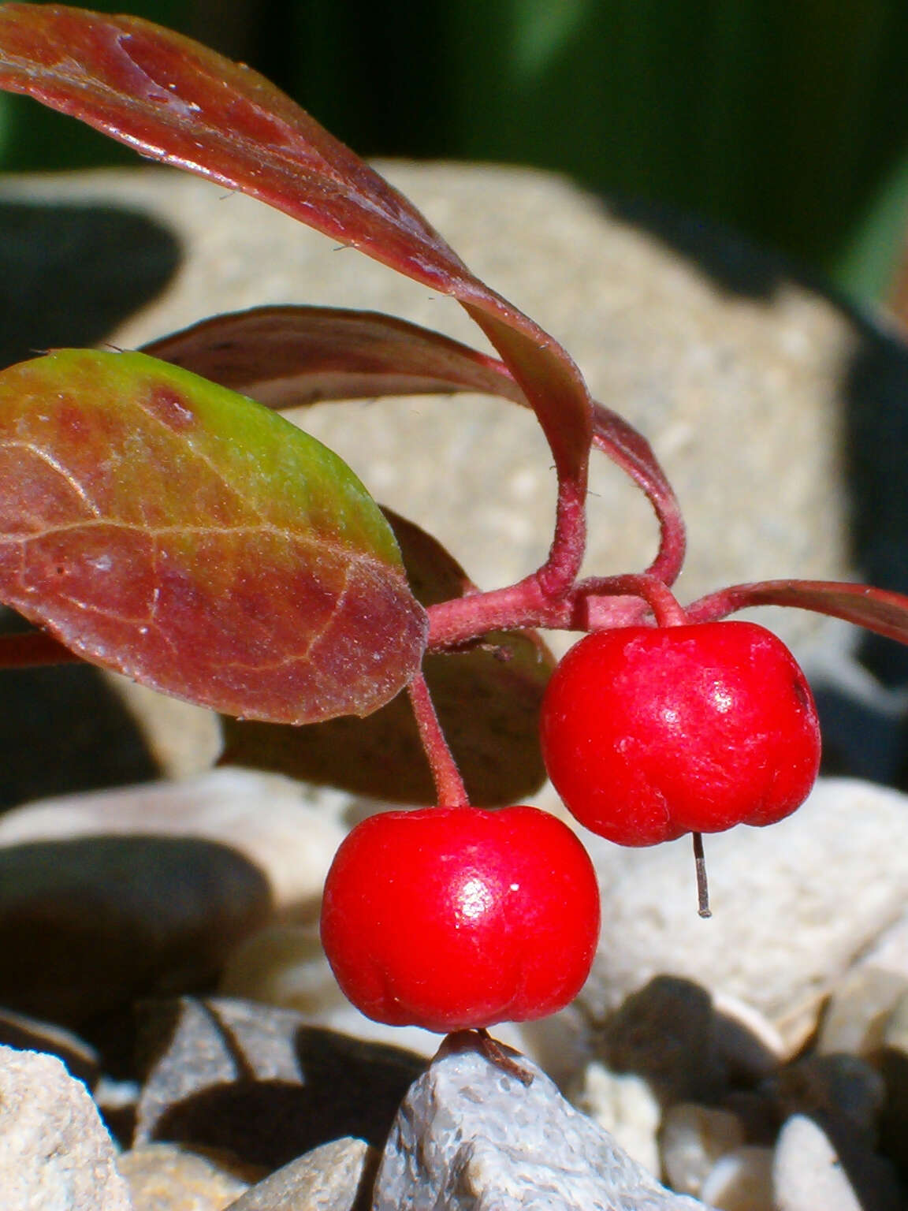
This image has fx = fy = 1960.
Tell me which of the reddish plant stem seen at (551, 612) and the spot at pixel (68, 891) sits nearer to the lens.
1: the reddish plant stem seen at (551, 612) 2: the spot at pixel (68, 891)
1

Camera-to-gray rock seen at (262, 1080) range?
1: 15.4 cm 2: 8.3 cm 3: 4.4 cm
2

Which of these is closer to the viewer: the spot at pixel (423, 906) or the spot at pixel (21, 864)?
1: the spot at pixel (423, 906) 2: the spot at pixel (21, 864)
1

